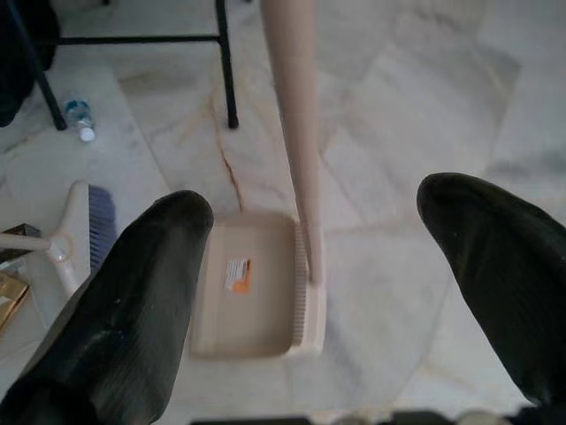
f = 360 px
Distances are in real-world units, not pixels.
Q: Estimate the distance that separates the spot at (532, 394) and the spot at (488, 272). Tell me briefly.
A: approx 2.3 cm
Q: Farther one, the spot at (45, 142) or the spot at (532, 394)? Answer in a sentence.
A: My answer is the spot at (45, 142).
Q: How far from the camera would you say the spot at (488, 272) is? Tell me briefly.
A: 7.4 cm or so.
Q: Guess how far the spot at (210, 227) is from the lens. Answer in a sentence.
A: The spot at (210, 227) sits about 10.4 cm away.
